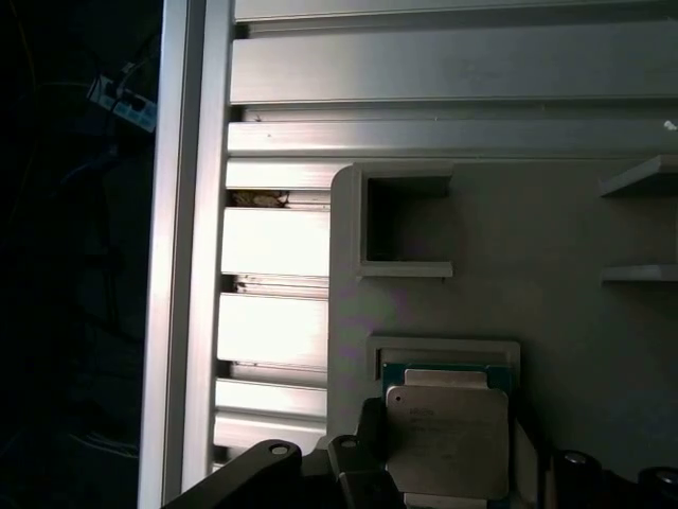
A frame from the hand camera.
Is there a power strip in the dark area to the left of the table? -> Yes, what looks like a pale power strip is there.
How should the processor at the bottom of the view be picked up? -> Gently, by its edges
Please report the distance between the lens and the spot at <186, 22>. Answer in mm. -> 197
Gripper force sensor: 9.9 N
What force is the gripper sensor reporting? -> The gripper force sensor reports 9.9 N.
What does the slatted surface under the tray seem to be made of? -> Bare metal, probably aluminium
